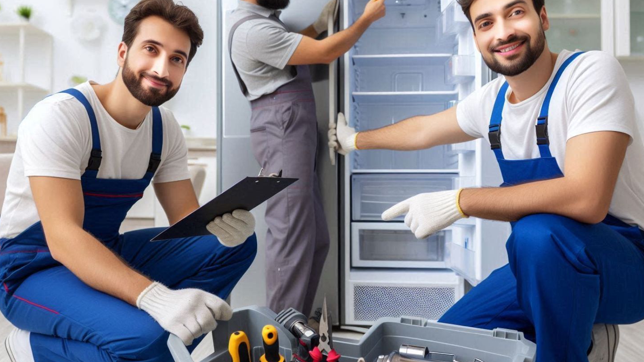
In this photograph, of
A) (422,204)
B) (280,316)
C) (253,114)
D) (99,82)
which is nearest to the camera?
(280,316)

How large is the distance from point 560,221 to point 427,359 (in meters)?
0.42

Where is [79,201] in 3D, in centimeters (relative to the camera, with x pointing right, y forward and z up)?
(-57, 137, -5)

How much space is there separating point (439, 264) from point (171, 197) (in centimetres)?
134

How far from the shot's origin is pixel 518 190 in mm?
1288

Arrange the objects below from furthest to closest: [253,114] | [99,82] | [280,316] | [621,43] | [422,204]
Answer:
1. [99,82]
2. [621,43]
3. [253,114]
4. [422,204]
5. [280,316]

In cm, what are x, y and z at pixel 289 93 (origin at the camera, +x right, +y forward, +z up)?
(-12, 219, 33)

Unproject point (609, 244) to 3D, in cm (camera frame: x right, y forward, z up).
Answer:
(61, 126, -13)

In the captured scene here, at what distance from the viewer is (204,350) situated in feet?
6.93

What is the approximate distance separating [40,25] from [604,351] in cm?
455

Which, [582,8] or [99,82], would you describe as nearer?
[582,8]

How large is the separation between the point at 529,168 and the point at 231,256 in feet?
2.67

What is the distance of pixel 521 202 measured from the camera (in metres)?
1.27

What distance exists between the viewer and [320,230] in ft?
7.57

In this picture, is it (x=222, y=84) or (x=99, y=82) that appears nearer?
(x=222, y=84)

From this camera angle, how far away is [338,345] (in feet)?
3.67

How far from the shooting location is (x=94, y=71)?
4601mm

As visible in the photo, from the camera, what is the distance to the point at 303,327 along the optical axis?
1.07m

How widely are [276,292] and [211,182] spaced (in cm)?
218

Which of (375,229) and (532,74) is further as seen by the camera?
(375,229)

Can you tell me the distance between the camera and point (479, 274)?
82.7 inches

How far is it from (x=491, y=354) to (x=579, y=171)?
43cm

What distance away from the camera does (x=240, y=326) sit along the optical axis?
1.18 meters
